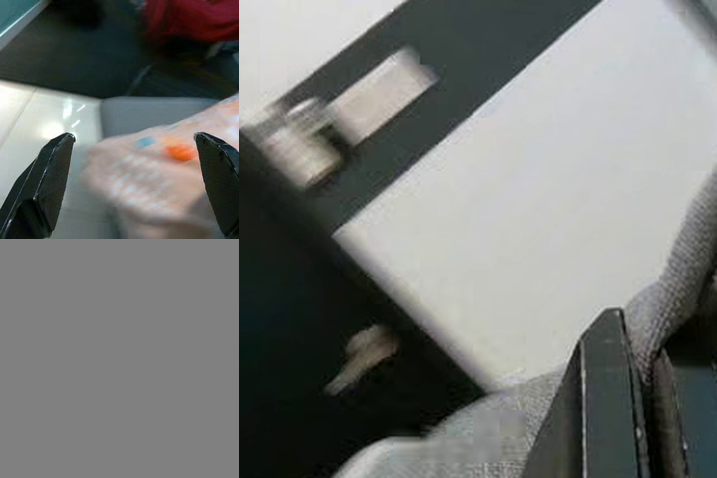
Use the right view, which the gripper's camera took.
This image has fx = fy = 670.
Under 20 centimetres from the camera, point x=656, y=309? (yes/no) yes
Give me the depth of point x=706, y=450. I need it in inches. 2.9 inches
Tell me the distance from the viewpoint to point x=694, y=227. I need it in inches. 3.7 inches
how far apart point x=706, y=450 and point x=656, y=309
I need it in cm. 2.3 centimetres
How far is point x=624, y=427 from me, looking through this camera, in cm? 7.9 centimetres
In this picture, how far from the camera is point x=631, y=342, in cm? 9.3 centimetres
